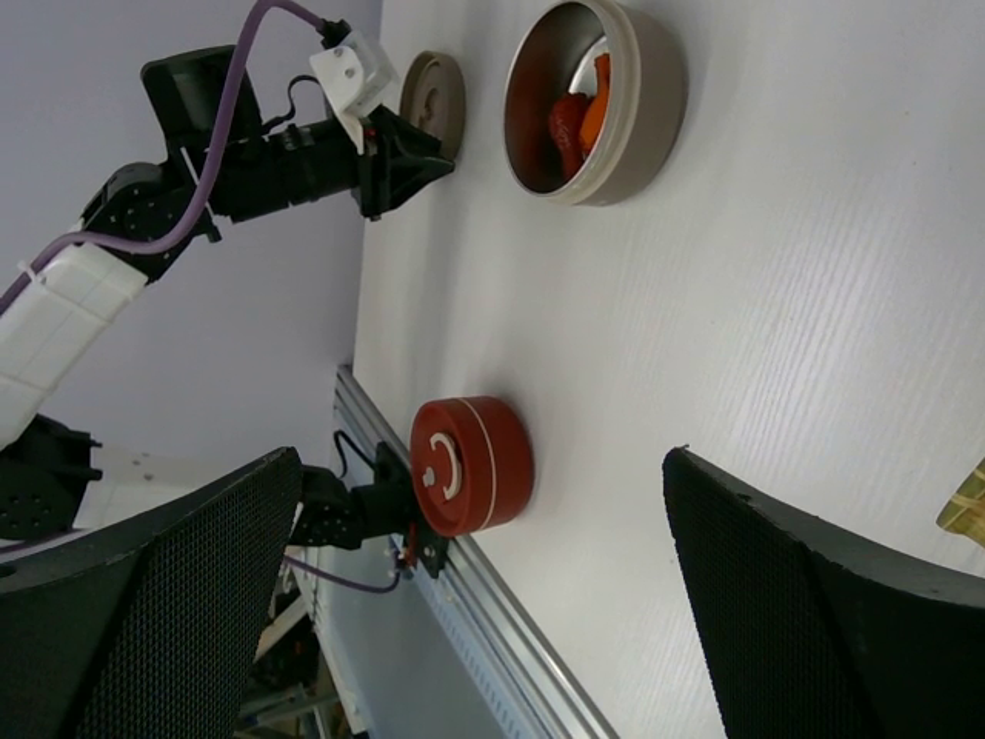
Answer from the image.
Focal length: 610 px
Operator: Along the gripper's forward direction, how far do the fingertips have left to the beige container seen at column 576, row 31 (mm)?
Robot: 319
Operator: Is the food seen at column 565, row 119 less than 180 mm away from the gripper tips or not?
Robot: no
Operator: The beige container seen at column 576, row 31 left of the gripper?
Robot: no
